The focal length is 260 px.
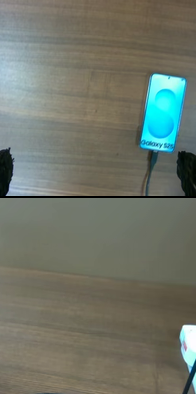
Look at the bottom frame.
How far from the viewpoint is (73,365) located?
0.365 metres

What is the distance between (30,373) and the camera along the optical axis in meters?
0.344

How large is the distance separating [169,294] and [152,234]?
137 mm

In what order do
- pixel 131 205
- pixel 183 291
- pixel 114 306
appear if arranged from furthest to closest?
pixel 183 291 > pixel 131 205 > pixel 114 306

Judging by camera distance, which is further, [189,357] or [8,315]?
[8,315]

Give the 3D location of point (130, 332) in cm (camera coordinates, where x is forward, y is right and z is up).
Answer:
(44.7, 5.4, -6.1)

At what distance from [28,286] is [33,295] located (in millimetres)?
44

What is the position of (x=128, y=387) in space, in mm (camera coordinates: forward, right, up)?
(340, 39, -117)

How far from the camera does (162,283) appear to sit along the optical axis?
635 mm

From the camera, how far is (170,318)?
495 millimetres

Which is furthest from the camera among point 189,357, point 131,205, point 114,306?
point 131,205

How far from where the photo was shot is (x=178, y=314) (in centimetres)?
51.0

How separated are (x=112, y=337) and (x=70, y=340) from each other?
0.070 metres

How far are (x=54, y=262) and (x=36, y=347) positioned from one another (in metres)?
0.291

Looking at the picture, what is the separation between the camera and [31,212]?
57.7cm

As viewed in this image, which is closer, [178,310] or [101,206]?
[178,310]

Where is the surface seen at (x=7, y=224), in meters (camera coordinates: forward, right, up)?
(0.596, -0.215, 0.169)

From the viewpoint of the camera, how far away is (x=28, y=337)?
407 millimetres

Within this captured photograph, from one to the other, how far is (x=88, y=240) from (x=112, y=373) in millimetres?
338

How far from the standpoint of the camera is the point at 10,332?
1.359ft

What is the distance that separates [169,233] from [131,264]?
111 millimetres

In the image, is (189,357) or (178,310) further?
(178,310)

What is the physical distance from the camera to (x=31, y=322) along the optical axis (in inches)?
17.49
